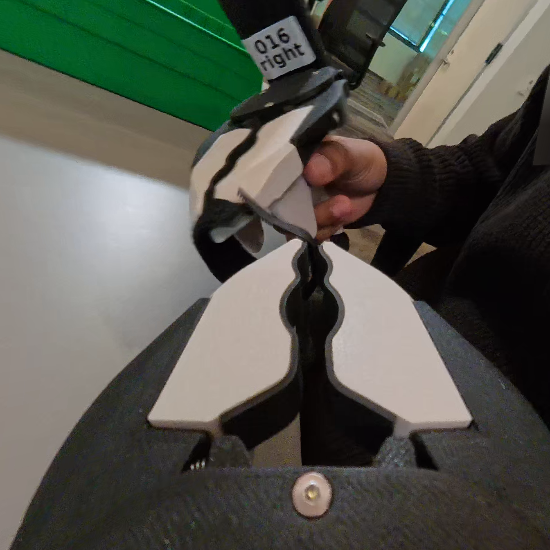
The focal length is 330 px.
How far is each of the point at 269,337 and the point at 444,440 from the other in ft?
0.14

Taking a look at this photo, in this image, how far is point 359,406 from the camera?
0.07 meters

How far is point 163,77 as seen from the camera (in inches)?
14.62

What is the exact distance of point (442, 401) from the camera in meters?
0.06

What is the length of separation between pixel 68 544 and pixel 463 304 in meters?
0.25

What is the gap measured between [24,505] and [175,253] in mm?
162

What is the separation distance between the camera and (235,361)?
0.08 m

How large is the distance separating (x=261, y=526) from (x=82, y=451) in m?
0.04

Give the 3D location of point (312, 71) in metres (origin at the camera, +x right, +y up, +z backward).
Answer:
(0.026, 0.134, -0.212)

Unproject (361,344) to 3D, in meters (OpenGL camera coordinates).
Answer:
(0.022, -0.017, -0.079)

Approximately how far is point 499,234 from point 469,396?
0.634 ft

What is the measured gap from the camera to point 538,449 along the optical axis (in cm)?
5.5

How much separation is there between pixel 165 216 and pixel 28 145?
11.1 centimetres

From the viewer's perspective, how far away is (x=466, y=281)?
23.8 centimetres

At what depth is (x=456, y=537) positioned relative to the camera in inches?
1.71

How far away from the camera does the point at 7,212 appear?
0.23 metres

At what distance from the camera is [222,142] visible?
19.6 cm

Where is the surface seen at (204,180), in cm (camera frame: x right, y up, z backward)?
(-3.3, 4.6, -16.4)
